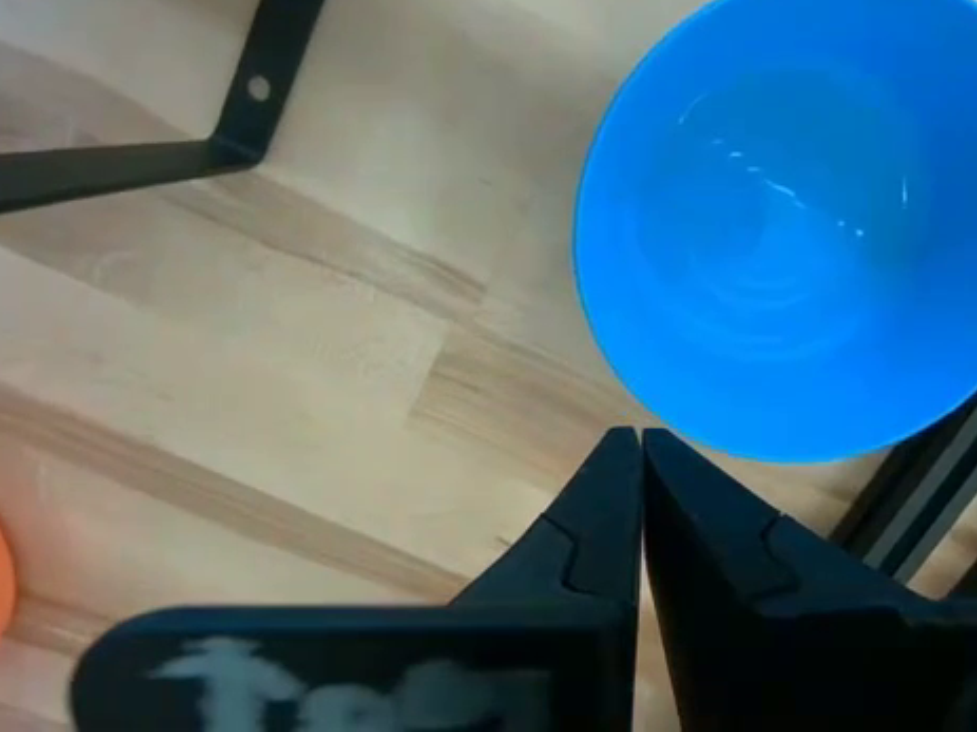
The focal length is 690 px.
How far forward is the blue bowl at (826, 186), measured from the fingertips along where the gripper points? approx. 0.115 metres
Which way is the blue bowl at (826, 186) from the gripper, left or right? right
